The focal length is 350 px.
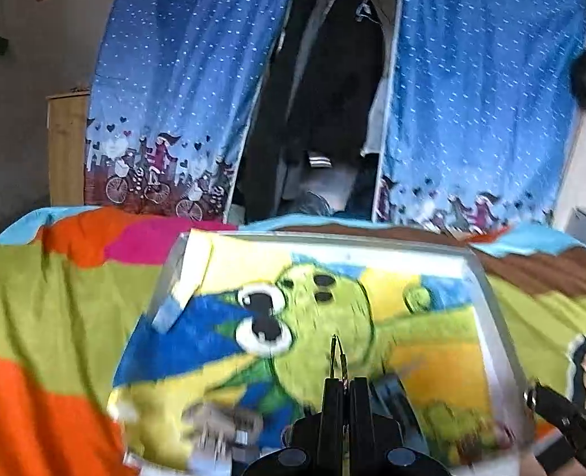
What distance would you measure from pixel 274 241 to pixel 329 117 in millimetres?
764

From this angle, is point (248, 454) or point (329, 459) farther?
point (248, 454)

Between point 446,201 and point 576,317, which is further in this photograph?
point 446,201

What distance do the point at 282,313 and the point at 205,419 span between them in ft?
0.505

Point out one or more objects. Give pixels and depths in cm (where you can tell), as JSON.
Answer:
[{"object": "white-rimmed tray", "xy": [500, 325], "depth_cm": 31.3}, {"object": "bright striped quilt", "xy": [0, 370]}, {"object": "thin wire hoop earring", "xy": [336, 356]}]

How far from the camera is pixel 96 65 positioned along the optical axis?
0.944 meters

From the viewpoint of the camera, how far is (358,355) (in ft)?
1.021

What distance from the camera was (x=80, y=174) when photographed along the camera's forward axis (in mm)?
1272

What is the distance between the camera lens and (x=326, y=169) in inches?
47.12

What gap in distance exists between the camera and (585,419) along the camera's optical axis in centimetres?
12.9

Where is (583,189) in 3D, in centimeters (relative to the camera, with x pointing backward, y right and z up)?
(-96.5, 107.2, 24.3)

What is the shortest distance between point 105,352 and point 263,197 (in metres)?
0.866

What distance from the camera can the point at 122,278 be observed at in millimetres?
411

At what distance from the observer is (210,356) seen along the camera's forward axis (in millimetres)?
305

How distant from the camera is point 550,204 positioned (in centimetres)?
94.9

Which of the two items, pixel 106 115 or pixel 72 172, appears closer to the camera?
pixel 106 115

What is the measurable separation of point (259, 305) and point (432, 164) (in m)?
0.862

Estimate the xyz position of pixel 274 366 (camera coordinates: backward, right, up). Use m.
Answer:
(-0.301, -0.019, -0.116)
